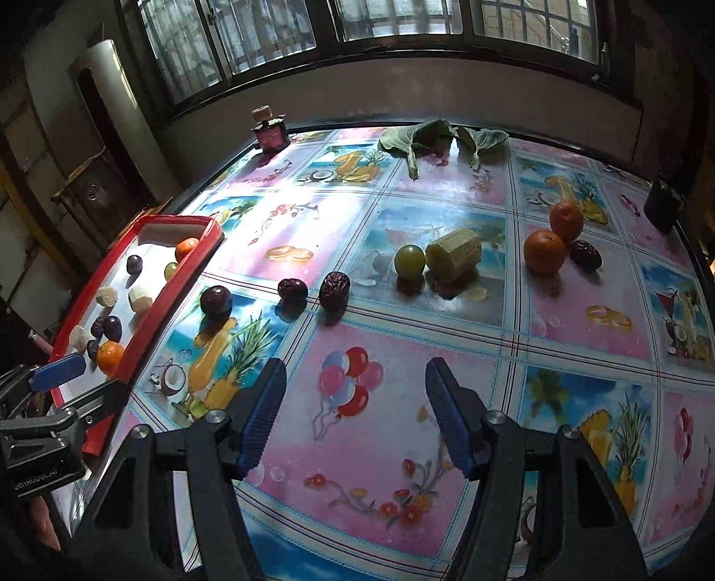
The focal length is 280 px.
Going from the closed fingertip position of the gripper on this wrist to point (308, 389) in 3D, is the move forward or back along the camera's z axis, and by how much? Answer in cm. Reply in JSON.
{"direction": "forward", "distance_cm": 3.9}

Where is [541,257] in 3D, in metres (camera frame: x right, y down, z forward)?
(0.143, -0.028, 0.173)

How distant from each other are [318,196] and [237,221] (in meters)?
0.107

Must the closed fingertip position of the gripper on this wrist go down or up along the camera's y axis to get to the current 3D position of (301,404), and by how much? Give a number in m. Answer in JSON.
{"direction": "down", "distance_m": 0.033}

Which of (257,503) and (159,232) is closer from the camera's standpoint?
(257,503)

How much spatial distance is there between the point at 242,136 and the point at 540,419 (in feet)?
5.361

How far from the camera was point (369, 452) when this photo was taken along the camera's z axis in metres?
0.138

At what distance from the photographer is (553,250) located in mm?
166

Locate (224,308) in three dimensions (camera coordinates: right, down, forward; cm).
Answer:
(-11.0, 1.2, 21.6)

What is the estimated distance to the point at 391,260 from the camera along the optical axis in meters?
0.222

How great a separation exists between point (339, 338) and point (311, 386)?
38mm

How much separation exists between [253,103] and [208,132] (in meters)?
0.402

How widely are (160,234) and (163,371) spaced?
226mm

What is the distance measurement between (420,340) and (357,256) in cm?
9.5

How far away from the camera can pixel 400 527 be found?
0.107 m

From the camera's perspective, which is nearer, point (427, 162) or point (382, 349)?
point (382, 349)

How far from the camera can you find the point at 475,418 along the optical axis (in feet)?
0.238

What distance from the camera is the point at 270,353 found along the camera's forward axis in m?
0.191

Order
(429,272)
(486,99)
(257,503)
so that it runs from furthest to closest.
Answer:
1. (486,99)
2. (429,272)
3. (257,503)

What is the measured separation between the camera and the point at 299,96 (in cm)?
100.1

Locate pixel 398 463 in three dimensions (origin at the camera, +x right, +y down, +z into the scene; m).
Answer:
(0.025, 0.094, 0.131)

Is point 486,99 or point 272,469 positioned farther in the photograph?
point 486,99

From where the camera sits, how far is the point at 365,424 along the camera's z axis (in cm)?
14.9

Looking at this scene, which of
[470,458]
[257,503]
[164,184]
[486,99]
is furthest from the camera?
[164,184]

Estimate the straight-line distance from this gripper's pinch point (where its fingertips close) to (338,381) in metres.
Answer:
0.045

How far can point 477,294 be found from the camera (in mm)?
187

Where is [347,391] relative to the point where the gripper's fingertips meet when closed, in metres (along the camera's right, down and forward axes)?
(-0.005, 0.023, 0.034)
